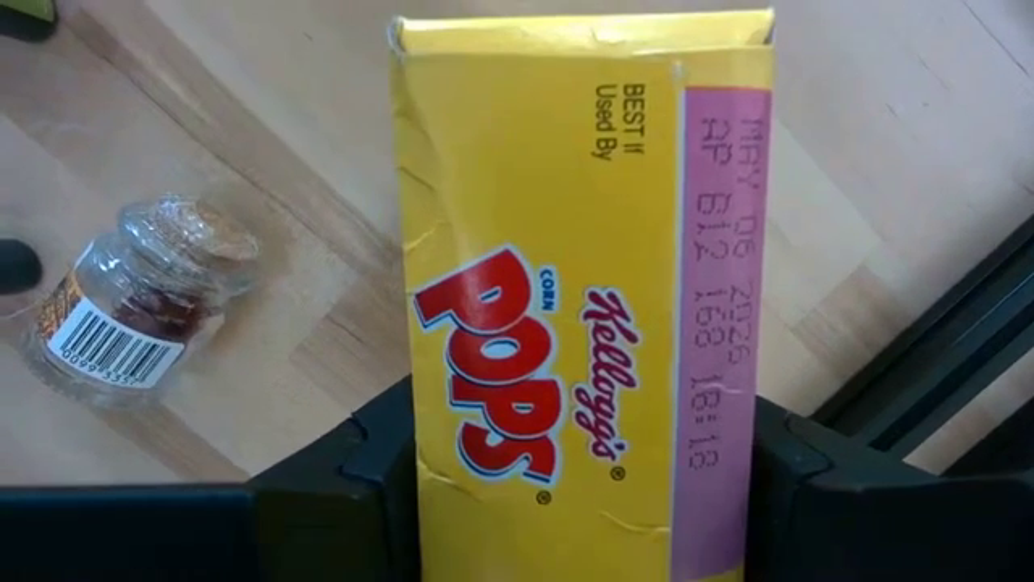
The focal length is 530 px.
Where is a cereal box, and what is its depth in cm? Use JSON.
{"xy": [584, 122], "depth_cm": 5.3}
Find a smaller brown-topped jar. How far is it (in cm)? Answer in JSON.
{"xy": [131, 312], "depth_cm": 14.3}
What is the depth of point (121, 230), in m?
0.143
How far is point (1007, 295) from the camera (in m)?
0.168
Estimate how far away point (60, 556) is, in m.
0.035
